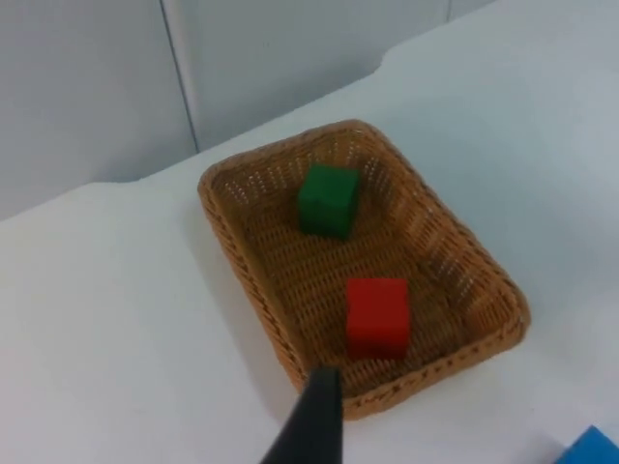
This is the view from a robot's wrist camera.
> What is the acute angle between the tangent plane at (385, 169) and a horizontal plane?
approximately 69 deg
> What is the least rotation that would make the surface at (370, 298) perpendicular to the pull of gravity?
approximately 1 deg
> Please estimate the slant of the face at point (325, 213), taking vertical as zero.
approximately 1 deg
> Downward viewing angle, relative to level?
approximately 50 deg
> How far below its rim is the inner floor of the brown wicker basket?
approximately 57mm
